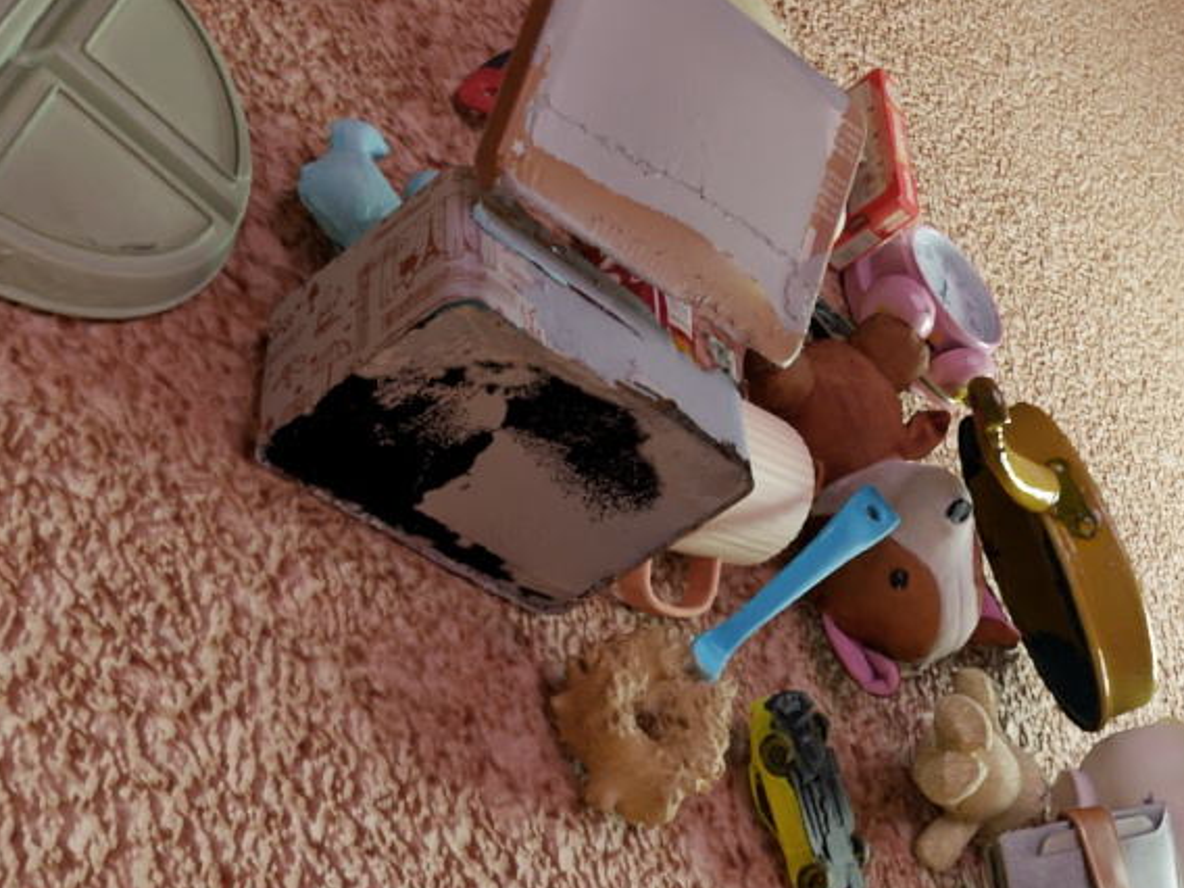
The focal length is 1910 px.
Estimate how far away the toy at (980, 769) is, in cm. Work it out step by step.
Edge pixels: (955, 670), (955, 863)
Physical size: about 9.8 cm
Size in the image = 863 - 670 = 193 px
Distance from the camera = focal length * physical size / size in the image = 1910 * 9.8 / 193 = 97.0 cm
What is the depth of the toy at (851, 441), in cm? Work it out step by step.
Edge pixels: (827, 336), (934, 659)
Physical size: about 18.3 cm
Size in the image = sqrt((934 - 827)^2 + (659 - 336)^2) = 340 px
Distance from the camera = focal length * physical size / size in the image = 1910 * 18.3 / 340 = 102.8 cm
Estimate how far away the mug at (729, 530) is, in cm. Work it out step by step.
Edge pixels: (783, 421), (645, 614)
Physical size: about 11.4 cm
Size in the image = sqrt((783 - 645)^2 + (614 - 421)^2) = 237 px
Distance from the camera = focal length * physical size / size in the image = 1910 * 11.4 / 237 = 91.9 cm
